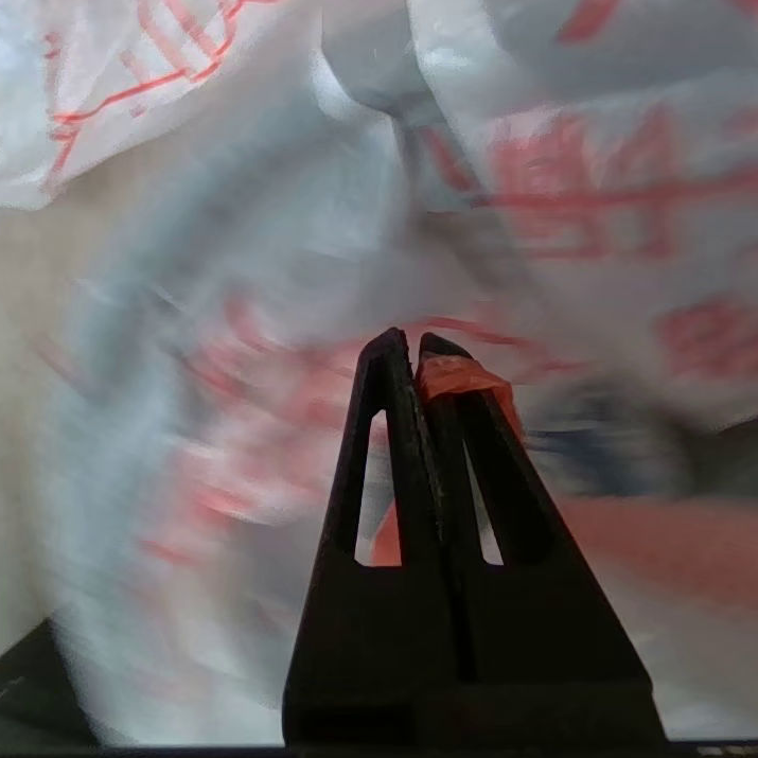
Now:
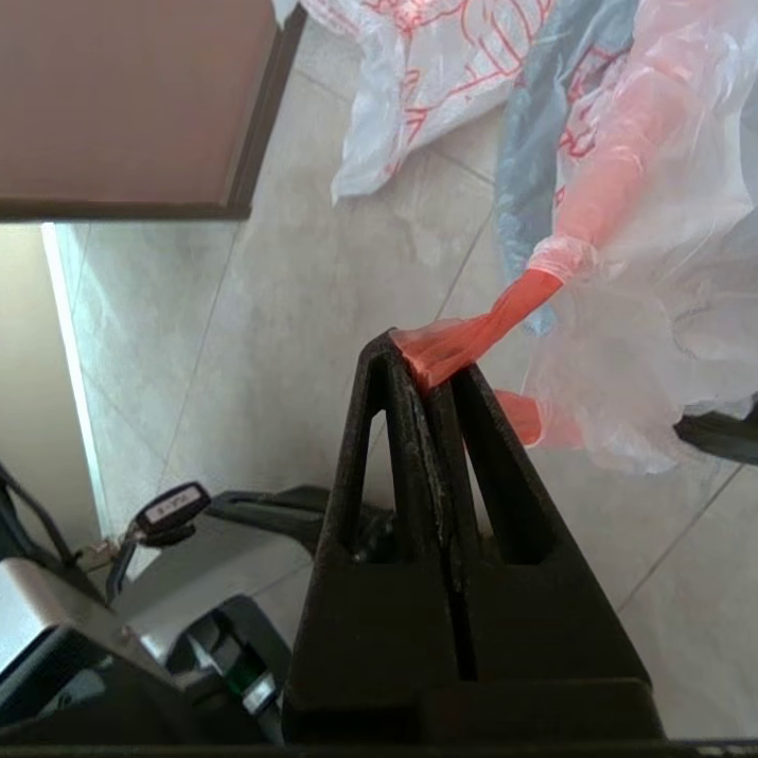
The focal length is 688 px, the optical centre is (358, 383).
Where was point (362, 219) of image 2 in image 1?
[73, 231]
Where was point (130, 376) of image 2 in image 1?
out of view
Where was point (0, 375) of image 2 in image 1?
out of view
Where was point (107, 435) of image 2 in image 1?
out of view
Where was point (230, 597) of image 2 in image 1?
out of view
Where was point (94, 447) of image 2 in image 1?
out of view
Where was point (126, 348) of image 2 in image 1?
out of view
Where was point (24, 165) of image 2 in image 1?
out of view
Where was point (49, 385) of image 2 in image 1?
out of view
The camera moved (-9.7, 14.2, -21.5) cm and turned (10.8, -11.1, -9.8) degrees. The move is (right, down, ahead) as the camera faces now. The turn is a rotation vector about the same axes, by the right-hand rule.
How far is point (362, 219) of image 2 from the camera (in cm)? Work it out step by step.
Match in image 1: (73, 231)
Lens distortion: small
Without the rotation = (73, 231) rotated by (-10.8, 11.1, 9.8) degrees = (241, 336)
Shift in x = 241 - 362 = -121 px
Pixels from centre = 241 - 358 = -117 px
Depth = (focal length × move right - pixels from centre × move ahead) / shift = (688 × (-9.7) - (-117) × (-21.5)) / (-121) = (-6673.6 - 2515.5) / (-121) = -9189.1 / (-121) = 75.9 cm
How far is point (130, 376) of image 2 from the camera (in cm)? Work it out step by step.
Match in image 1: out of view, so can't triangulate
Depth ≈ 110.6 cm
